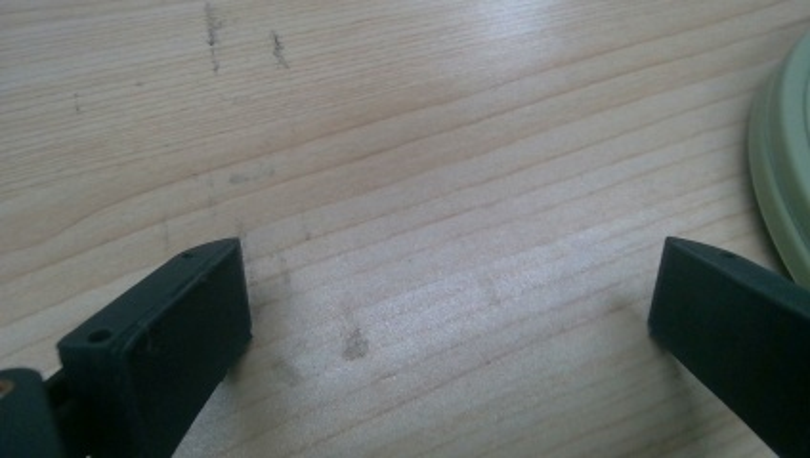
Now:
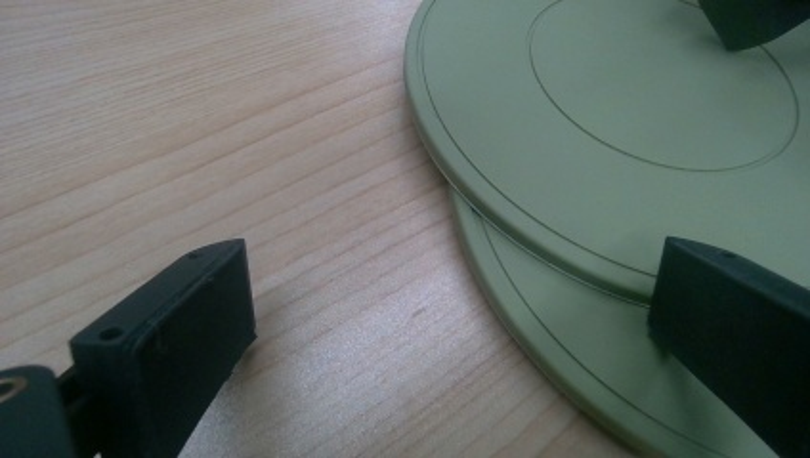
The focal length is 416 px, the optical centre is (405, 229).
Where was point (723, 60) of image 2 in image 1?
out of view
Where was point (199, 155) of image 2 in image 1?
[474, 108]
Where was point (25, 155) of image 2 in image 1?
[315, 87]
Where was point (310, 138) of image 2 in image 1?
[584, 107]
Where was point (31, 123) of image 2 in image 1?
[317, 57]
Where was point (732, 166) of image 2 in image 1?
out of view
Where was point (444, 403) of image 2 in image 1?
hidden
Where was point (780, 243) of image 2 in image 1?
out of view
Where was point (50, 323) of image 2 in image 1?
[353, 247]
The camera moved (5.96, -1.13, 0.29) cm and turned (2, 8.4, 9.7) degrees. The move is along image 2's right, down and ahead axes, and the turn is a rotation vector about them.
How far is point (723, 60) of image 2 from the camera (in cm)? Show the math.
Same point in image 1: out of view, so can't triangulate
Estimated depth ≈ 14.4 cm
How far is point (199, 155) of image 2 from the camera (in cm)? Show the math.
Same point in image 1: (474, 108)
Lens distortion: small
With the camera's turn undone = (474, 108) rotated by (-2, -8.4, -9.7) degrees = (393, 120)
Shift in x = 393 - 199 = 194 px
Pixels from centre = 393 - 405 = -12 px
Depth = (focal length · move right - pixels from centre · move ahead) / shift = (416 · 5.96 - (-12) · 0.29) / 194 = (2479.36 - (-3.48)) / 194 = 2482.84 / 194 = 12.8 cm
